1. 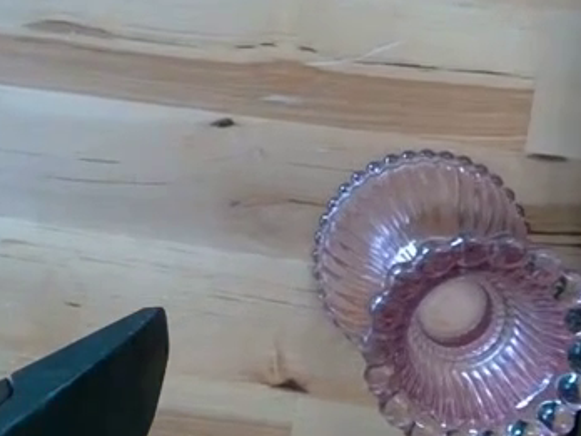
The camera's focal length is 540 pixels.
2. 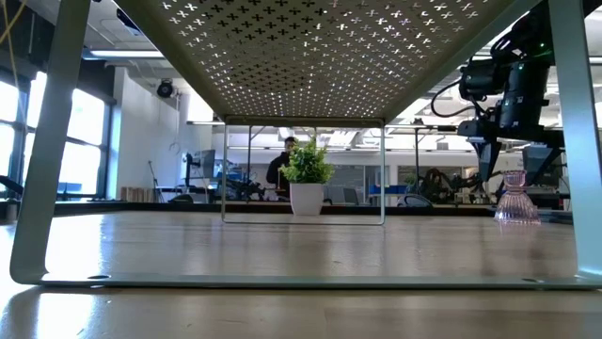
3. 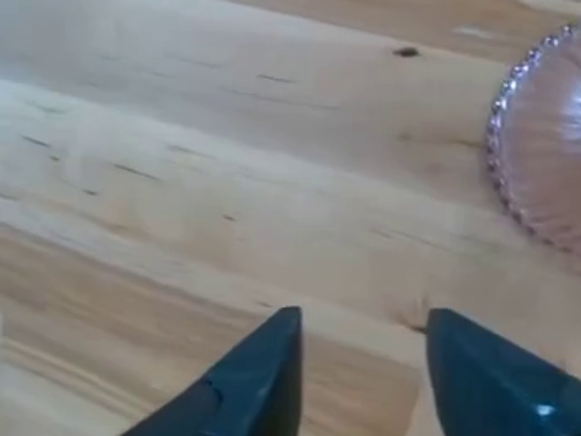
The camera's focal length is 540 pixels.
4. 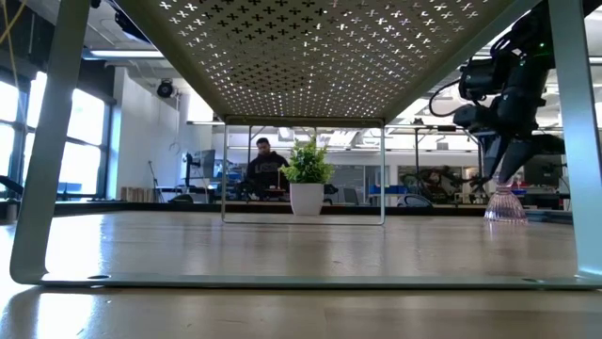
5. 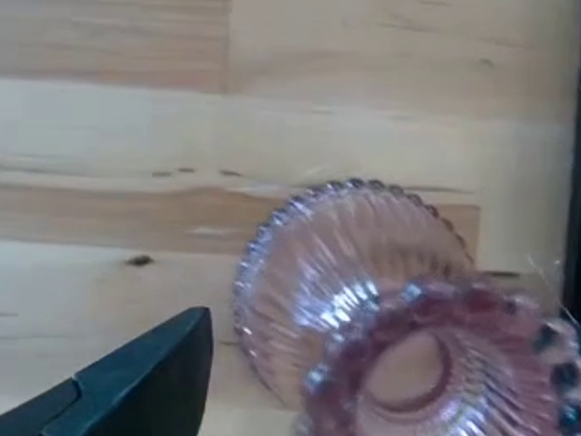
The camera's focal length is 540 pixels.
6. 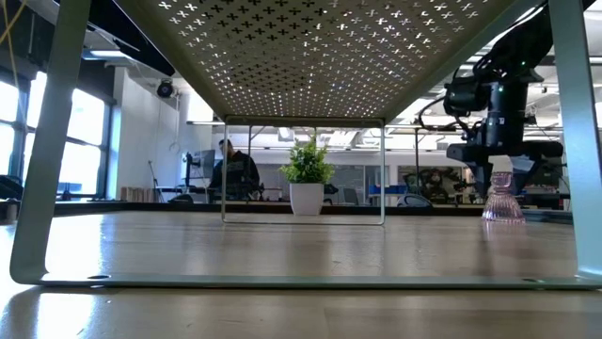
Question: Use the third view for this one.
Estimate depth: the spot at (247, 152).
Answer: Somewhere near 184 millimetres.

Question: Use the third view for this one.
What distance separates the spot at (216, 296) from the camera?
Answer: Depth: 195 millimetres.

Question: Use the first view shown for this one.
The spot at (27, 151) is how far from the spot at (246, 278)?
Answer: My estimate is 83 millimetres.

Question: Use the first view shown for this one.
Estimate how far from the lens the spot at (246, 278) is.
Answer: The spot at (246, 278) sits about 176 millimetres away.

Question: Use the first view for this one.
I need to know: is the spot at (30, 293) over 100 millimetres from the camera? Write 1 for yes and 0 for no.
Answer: 1

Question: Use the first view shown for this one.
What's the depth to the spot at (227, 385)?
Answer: Looks like 180 millimetres.

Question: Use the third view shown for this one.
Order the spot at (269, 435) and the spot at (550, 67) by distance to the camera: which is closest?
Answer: It looks like the spot at (269, 435) is nearer.

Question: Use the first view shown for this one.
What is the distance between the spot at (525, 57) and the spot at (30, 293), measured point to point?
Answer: That's roughly 176 millimetres.

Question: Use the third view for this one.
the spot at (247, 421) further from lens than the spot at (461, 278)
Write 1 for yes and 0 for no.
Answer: 0

